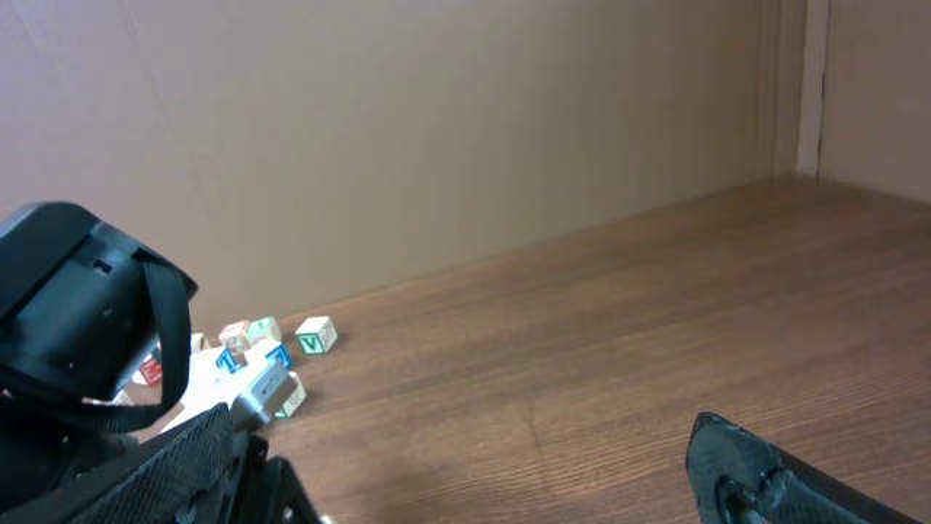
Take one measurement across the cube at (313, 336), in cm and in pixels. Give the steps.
True size ≈ 3.9 cm
Endpoints: (300, 343), (333, 327)
Apparent size = sqrt((333 - 300)^2 + (343 - 327)^2) = 37 px
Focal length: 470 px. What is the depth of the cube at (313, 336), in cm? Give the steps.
Distance = focal length * true size / apparent size = 470 * 3.9 / 37 = 49.5 cm
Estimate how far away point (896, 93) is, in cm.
51.1
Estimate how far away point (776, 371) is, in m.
0.340
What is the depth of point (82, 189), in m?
0.552
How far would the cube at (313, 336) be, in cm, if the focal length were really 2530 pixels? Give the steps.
Distance = focal length * true size / apparent size = 2530 * 3.9 / 37 = 266.7 cm
